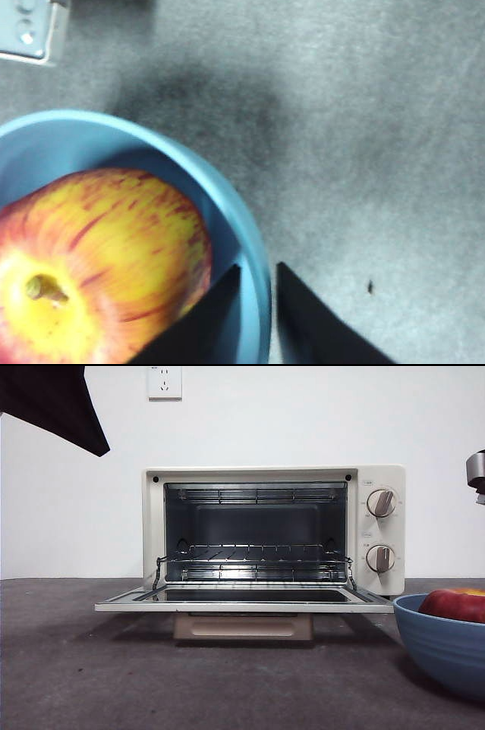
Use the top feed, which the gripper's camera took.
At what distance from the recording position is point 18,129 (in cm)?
11.4

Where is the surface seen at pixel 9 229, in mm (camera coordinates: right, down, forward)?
(-66, 13, 108)

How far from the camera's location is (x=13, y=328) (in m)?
0.113

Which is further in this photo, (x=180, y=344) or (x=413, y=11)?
(x=413, y=11)

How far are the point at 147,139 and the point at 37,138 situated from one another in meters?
0.047

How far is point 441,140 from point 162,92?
113 mm

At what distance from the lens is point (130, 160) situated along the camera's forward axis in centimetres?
14.1

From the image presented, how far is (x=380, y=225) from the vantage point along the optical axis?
0.473ft

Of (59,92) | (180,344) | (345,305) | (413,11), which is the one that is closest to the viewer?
(180,344)

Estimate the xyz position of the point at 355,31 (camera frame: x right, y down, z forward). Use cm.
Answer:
(4.2, -5.6, 13.8)

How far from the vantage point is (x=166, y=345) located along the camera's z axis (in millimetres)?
76

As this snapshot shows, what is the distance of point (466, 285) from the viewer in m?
0.139

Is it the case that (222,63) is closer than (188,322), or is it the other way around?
(188,322)

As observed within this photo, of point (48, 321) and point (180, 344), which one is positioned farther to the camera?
point (48, 321)

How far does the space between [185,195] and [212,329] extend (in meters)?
0.064

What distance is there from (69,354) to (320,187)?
0.102 m

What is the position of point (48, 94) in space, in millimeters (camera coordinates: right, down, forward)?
(-90, -40, 177)

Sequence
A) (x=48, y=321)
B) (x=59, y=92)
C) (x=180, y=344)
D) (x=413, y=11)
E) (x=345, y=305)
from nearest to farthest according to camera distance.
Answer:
1. (x=180, y=344)
2. (x=48, y=321)
3. (x=413, y=11)
4. (x=345, y=305)
5. (x=59, y=92)

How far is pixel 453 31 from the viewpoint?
0.129 meters

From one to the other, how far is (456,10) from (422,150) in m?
0.050

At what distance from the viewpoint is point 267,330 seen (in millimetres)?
99

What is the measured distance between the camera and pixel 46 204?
10.8 cm

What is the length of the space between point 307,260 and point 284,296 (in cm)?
5.8
